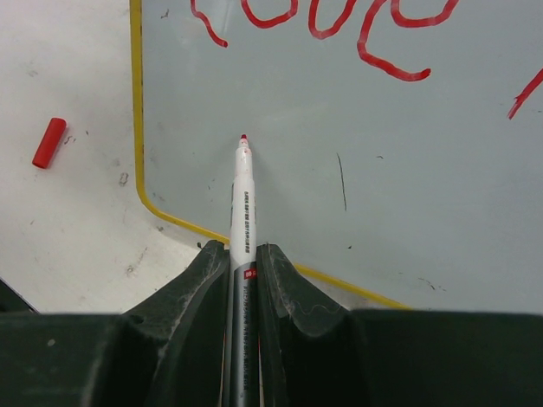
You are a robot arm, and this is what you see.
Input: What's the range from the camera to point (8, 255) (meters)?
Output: roughly 0.260 meters
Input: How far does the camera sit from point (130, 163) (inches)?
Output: roughly 11.4 inches
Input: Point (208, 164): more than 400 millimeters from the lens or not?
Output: no
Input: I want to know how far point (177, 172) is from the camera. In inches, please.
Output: roughly 9.0 inches
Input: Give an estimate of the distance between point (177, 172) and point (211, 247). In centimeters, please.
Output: roughly 11.0 centimeters
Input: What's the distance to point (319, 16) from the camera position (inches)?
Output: roughly 6.1 inches
